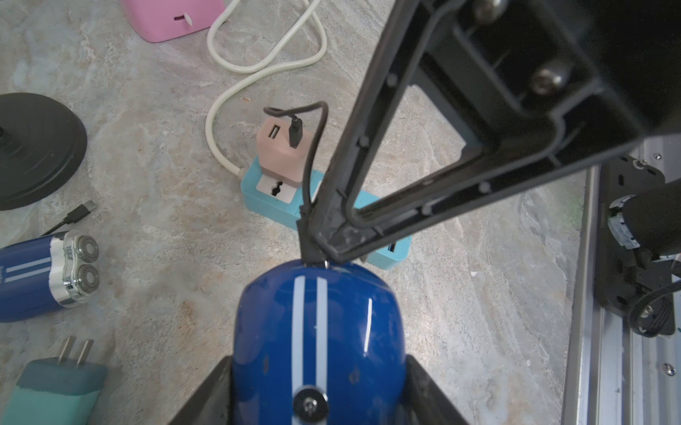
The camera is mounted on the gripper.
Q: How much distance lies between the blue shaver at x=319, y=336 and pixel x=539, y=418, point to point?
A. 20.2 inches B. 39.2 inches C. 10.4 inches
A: C. 10.4 inches
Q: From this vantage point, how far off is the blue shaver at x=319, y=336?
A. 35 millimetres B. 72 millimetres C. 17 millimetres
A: B. 72 millimetres
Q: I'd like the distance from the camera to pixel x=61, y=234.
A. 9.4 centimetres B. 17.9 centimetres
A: B. 17.9 centimetres
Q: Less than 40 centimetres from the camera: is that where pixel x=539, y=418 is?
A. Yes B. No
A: A. Yes
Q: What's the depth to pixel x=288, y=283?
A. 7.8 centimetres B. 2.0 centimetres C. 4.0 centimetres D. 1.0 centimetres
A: A. 7.8 centimetres
